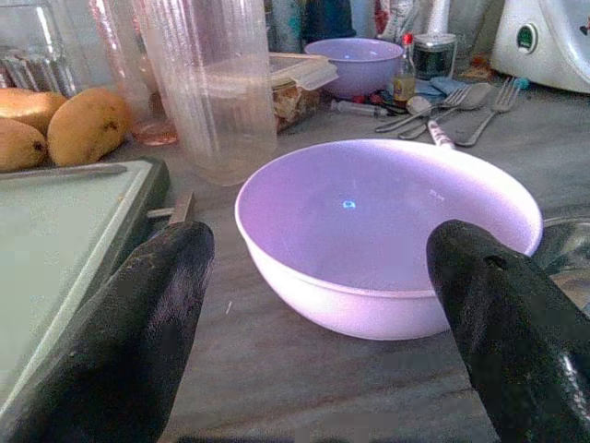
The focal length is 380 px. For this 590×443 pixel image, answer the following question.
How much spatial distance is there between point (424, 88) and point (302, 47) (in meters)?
0.213

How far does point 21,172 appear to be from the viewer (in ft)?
1.106

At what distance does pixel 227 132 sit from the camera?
0.308m

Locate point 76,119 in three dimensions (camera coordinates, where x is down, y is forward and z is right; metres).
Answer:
(-0.100, 0.369, -0.218)

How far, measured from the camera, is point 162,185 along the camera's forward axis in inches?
12.76

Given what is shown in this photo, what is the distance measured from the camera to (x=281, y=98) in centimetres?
40.0

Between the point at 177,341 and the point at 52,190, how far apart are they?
29.8 centimetres

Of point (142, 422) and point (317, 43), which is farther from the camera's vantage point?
point (317, 43)

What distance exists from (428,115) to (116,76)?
359 millimetres

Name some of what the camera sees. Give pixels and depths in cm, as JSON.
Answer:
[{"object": "lilac bowl", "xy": [387, 231], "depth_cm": 23.0}]

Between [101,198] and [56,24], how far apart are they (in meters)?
0.350

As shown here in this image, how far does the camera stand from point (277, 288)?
15.3cm

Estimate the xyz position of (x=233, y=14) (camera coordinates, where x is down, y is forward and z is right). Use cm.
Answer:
(-14.9, 26.8, -4.5)

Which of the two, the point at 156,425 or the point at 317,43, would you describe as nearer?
the point at 156,425

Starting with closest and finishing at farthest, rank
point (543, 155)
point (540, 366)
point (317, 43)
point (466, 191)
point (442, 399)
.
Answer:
1. point (540, 366)
2. point (442, 399)
3. point (466, 191)
4. point (543, 155)
5. point (317, 43)

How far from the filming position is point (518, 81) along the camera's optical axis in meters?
0.519

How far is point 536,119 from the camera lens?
0.422 metres

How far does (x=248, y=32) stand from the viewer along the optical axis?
28.2 cm
